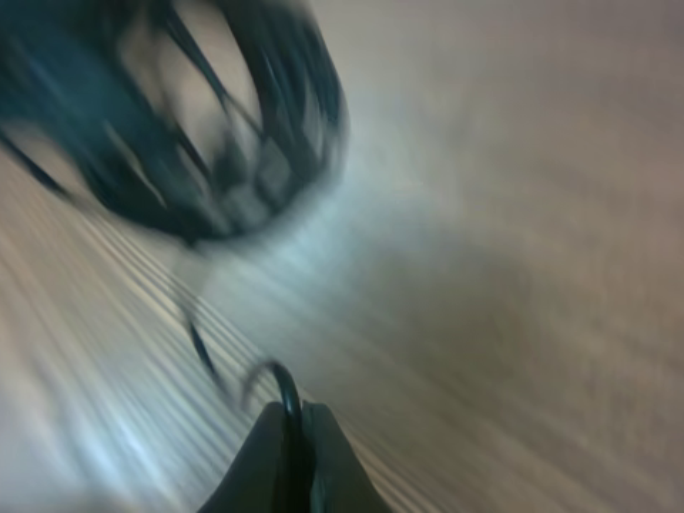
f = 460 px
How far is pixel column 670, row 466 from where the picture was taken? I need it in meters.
0.203
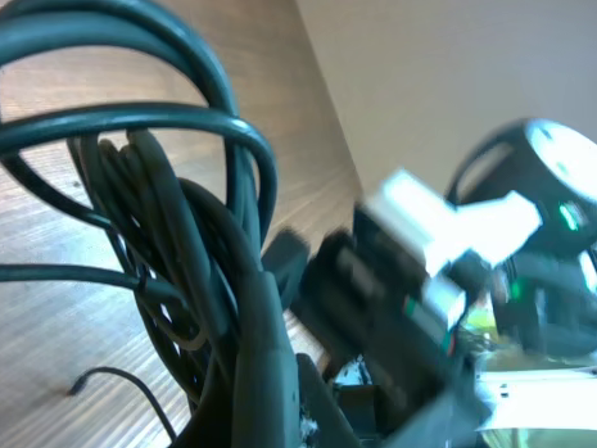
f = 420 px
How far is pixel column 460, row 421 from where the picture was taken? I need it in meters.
0.183
